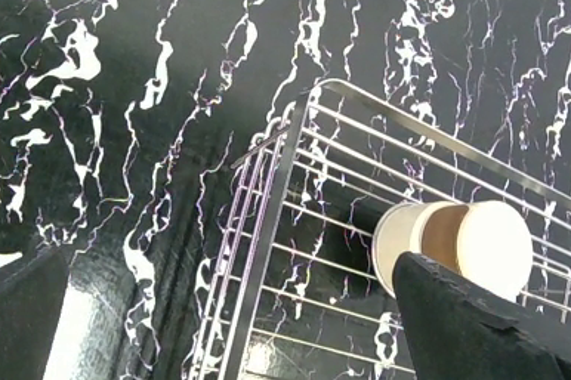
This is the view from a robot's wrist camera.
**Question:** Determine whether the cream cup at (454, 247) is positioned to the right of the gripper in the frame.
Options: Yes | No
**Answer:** Yes

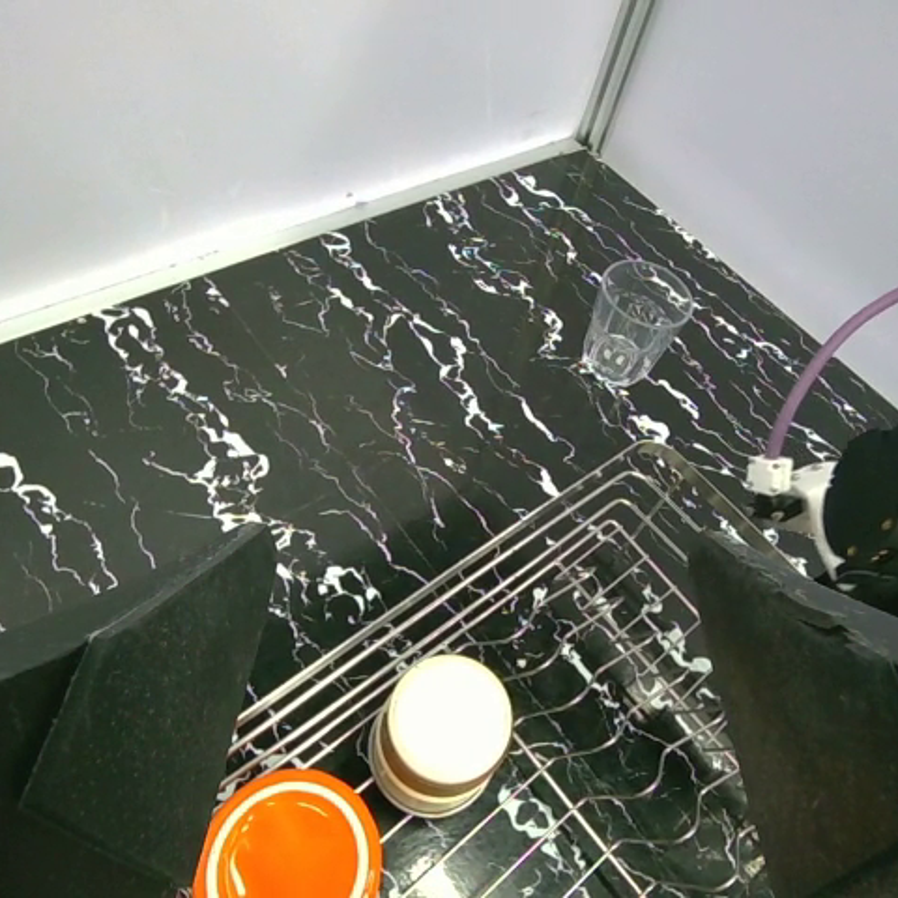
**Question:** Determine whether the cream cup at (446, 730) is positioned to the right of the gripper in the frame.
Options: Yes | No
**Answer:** No

